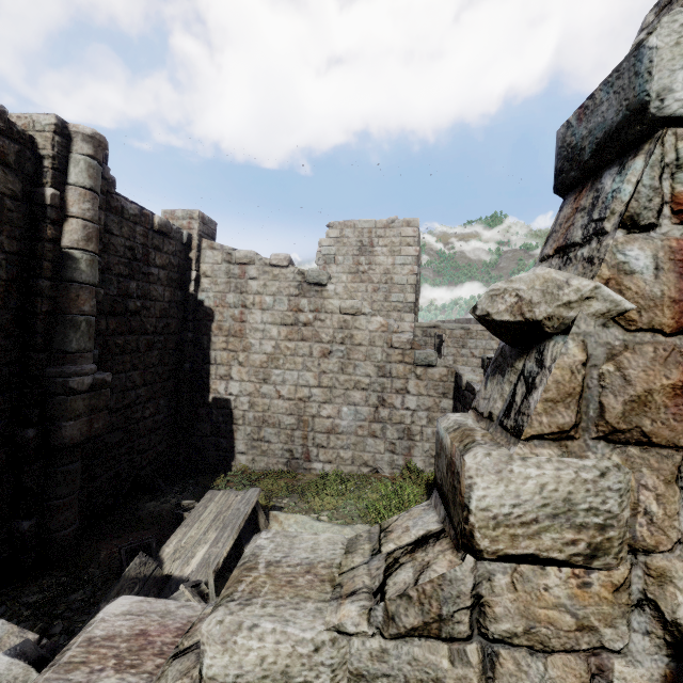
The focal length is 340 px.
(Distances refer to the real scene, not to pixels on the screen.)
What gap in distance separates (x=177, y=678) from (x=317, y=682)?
812mm

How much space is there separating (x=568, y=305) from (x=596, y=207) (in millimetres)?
635

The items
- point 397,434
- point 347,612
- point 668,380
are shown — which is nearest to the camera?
point 668,380

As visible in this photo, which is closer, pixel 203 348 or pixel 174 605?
pixel 174 605

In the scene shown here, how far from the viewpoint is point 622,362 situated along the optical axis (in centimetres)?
150

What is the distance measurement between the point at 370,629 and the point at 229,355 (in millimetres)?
10361

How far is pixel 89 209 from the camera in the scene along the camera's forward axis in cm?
666

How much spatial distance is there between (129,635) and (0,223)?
6749 mm

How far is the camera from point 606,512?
1.47 m

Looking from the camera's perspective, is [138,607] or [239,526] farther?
[239,526]

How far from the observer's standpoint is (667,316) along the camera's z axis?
1486mm

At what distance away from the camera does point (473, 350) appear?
15562mm

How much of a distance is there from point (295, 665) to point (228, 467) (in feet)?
34.8

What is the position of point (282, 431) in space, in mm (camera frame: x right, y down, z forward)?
(-1909, 2907, 11008)

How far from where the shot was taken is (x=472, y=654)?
5.06ft

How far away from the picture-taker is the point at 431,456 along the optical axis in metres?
10.6

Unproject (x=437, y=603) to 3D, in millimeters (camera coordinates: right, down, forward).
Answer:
(435, 1192, 1554)

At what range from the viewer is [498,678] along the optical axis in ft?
5.03

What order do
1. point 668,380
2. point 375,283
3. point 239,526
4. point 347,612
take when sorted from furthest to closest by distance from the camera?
point 375,283 → point 239,526 → point 347,612 → point 668,380

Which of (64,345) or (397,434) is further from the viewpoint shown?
(397,434)

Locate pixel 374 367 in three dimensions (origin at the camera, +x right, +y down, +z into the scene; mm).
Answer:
(1027, 825, 10773)

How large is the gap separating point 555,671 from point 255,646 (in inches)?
53.1

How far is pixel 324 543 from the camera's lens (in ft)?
7.27
